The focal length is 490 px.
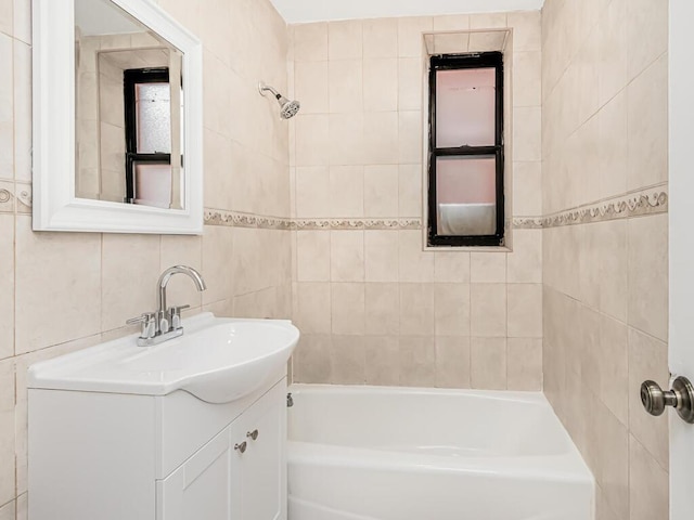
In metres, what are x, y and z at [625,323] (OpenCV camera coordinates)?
(0.84, 0.19, 1.48)

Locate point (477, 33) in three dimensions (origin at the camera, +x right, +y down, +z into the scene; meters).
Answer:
(0.75, -1.30, 2.79)

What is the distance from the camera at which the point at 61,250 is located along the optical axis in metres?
1.17

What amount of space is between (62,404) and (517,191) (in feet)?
7.82

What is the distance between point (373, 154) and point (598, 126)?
134cm

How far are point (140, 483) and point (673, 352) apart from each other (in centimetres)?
103

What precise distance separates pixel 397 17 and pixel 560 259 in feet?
5.34

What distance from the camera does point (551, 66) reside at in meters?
2.45

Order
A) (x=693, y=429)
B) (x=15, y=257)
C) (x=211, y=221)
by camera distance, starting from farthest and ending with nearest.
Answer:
(x=211, y=221) > (x=15, y=257) > (x=693, y=429)

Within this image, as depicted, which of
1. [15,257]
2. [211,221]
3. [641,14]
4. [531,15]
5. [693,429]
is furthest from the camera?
[531,15]

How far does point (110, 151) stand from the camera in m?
1.37

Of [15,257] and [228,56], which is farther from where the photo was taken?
[228,56]

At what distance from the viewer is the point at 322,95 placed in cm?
288

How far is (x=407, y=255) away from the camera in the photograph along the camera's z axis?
283 centimetres

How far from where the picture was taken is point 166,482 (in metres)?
1.02

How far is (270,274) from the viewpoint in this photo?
257 centimetres

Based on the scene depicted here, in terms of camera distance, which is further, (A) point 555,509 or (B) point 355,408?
(B) point 355,408

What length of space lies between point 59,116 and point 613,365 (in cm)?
175

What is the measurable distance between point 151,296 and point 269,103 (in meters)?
1.40

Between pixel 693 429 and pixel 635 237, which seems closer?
pixel 693 429

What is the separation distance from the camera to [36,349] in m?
1.10

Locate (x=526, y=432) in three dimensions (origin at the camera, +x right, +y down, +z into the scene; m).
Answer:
(0.94, 0.91, 2.55)

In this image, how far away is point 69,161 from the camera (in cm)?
118
